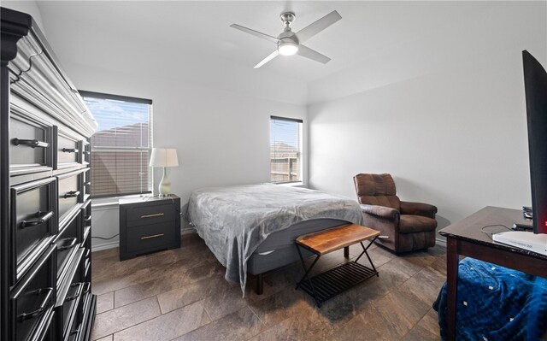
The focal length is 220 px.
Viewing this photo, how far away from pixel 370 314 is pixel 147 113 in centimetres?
368

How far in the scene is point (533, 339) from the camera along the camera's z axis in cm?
114

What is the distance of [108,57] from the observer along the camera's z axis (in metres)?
2.96

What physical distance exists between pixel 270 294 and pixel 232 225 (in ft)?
2.35

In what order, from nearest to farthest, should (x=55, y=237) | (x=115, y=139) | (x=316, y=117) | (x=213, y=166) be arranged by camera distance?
1. (x=55, y=237)
2. (x=115, y=139)
3. (x=213, y=166)
4. (x=316, y=117)

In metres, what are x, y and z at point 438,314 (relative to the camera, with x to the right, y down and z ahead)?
(1.16, 1.01, 1.57)

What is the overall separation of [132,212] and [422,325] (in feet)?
10.2

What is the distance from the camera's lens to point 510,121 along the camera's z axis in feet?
8.56

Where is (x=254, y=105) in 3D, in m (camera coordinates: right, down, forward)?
(-0.37, -1.25, 4.31)

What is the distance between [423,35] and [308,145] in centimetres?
280

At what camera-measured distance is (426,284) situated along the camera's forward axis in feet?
7.22

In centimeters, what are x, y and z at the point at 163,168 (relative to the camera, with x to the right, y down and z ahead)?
(-163, -3, 334)

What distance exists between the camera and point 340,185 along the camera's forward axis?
450 cm

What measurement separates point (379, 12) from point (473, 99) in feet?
5.40

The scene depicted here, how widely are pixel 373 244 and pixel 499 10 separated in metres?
3.15

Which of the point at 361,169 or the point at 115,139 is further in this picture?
the point at 361,169

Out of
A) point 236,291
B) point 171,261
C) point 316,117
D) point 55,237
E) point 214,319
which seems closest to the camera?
point 55,237

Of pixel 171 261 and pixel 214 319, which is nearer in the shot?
pixel 214 319

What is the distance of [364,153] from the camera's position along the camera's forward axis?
405 cm

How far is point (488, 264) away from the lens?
1591 millimetres

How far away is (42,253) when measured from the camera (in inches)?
29.9

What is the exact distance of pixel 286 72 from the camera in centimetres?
437

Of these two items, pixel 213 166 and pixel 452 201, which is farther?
pixel 213 166
